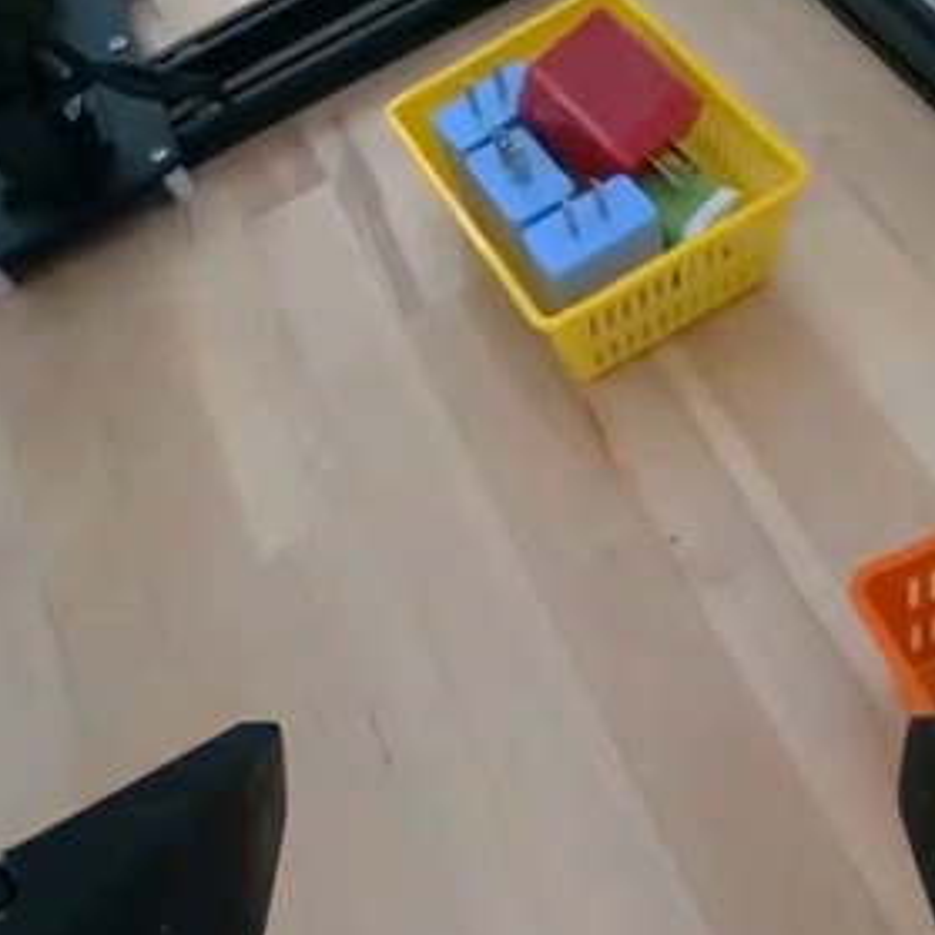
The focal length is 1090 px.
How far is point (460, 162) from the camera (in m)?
0.435
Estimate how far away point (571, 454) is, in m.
0.425
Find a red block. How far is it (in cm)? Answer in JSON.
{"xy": [611, 105], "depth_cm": 40.9}
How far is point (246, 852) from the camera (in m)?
0.093
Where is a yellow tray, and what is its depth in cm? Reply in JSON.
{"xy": [648, 306], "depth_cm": 40.8}
